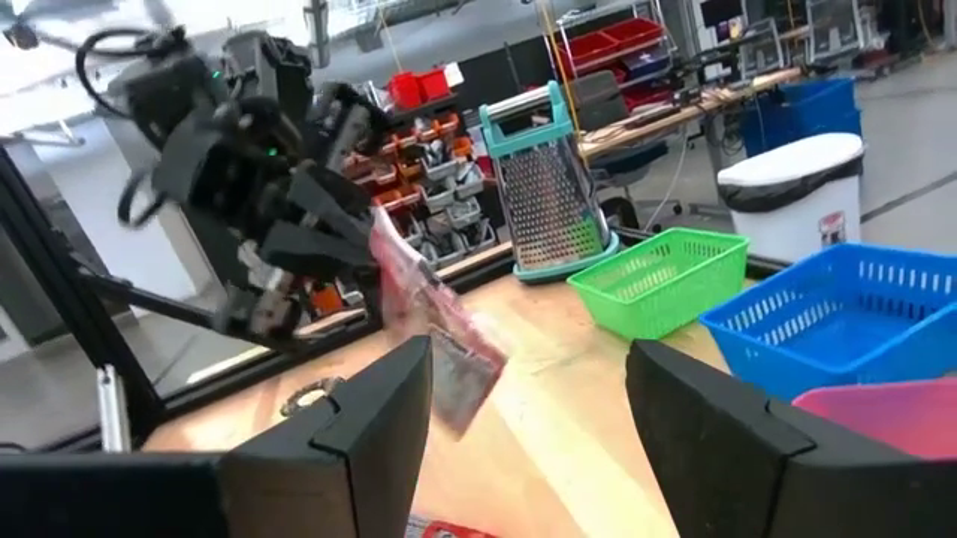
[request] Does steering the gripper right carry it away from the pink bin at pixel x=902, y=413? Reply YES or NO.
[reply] NO
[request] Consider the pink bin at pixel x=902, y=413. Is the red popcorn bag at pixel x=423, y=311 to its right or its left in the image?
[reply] left
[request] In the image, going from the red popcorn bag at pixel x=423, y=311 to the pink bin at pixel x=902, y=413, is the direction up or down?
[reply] down
